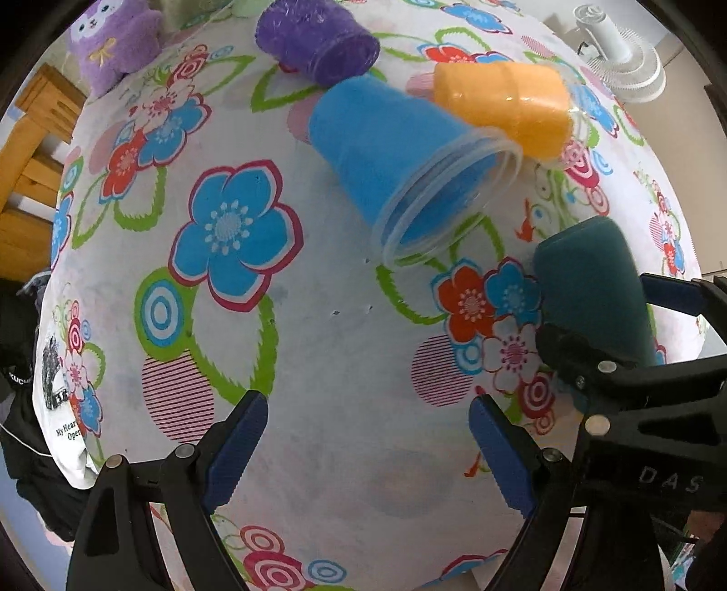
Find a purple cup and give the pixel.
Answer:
(317, 41)

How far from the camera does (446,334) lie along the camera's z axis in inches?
5.66

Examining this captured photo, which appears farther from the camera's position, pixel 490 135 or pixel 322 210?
pixel 322 210

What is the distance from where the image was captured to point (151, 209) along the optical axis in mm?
144

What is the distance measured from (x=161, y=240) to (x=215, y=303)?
66mm

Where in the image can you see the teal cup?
[590,286]

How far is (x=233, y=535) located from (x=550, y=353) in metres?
0.22

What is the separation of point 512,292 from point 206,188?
20.1cm

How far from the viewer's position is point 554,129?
102mm

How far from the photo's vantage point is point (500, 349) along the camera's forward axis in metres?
0.14

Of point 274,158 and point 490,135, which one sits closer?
point 490,135

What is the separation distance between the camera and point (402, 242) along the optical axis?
141 millimetres

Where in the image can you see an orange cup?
(505, 105)

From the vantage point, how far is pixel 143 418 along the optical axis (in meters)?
0.14

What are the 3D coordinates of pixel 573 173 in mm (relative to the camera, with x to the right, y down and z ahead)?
(164, -113, 153)

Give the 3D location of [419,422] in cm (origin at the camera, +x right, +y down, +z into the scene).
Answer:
(2.9, 5.7, 14.2)

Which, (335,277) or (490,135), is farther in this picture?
(335,277)

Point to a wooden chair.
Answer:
[32, 154]

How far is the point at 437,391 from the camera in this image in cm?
14.3

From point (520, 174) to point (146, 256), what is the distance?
0.26 meters

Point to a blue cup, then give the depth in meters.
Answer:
(400,164), 0.081 meters

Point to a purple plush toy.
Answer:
(118,41)

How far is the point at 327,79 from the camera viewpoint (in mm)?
136
